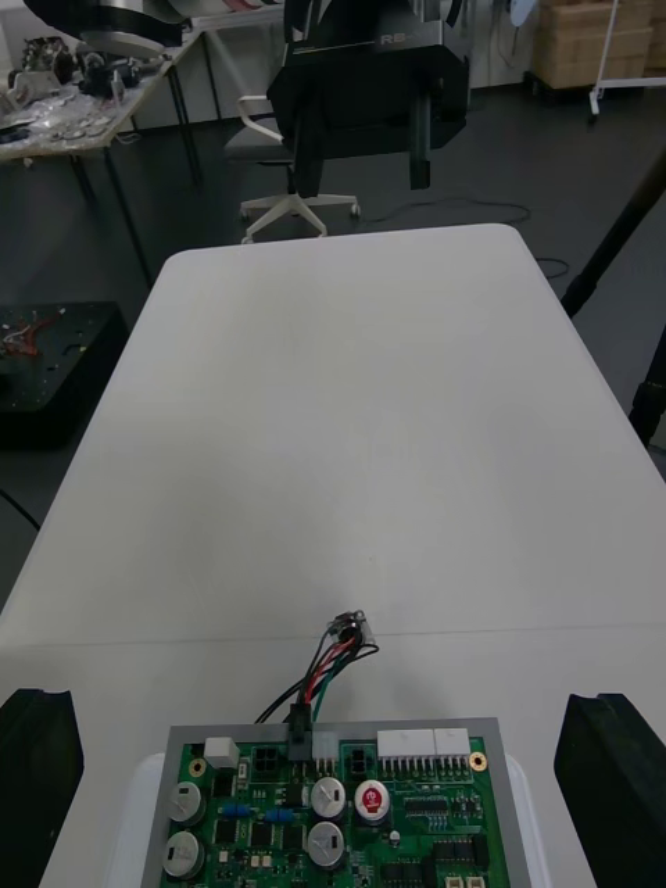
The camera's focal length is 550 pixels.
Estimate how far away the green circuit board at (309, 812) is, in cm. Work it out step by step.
Actual size: about 15.2 cm
Edge pixels: (206, 812), (496, 812)
Size in the image = 496 - 206 = 290 px
Depth = focal length * actual size / size in the image = 550 * 15.2 / 290 = 28.8 cm
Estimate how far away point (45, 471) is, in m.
1.789
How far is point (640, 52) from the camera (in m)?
3.874
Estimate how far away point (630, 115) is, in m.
3.782
